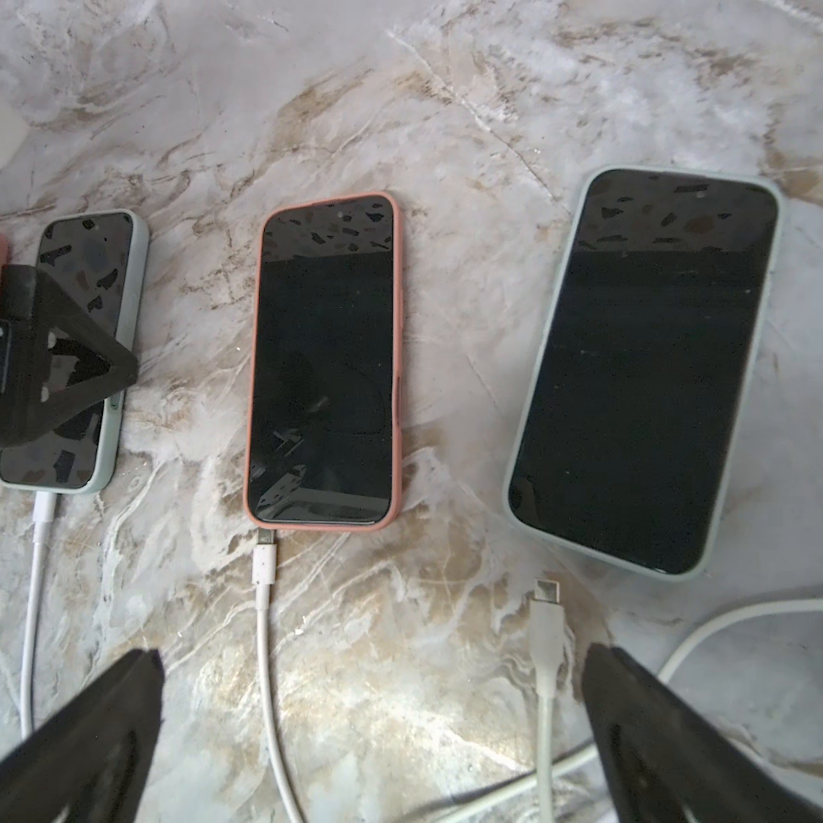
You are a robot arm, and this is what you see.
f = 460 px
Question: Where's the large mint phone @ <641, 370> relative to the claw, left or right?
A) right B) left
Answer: A

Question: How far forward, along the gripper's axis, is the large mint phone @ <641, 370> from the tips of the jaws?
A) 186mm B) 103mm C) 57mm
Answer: B

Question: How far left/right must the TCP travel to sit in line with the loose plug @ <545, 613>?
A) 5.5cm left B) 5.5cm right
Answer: B

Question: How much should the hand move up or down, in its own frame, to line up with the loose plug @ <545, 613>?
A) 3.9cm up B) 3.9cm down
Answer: B

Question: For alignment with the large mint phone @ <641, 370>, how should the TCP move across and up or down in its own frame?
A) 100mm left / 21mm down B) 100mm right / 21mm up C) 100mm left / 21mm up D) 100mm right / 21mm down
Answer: B

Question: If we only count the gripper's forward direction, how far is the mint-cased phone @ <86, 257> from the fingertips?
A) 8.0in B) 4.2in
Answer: A

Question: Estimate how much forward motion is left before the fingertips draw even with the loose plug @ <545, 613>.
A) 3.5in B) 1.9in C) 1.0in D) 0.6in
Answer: B

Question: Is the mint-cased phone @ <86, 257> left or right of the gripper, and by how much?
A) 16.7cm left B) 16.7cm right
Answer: A

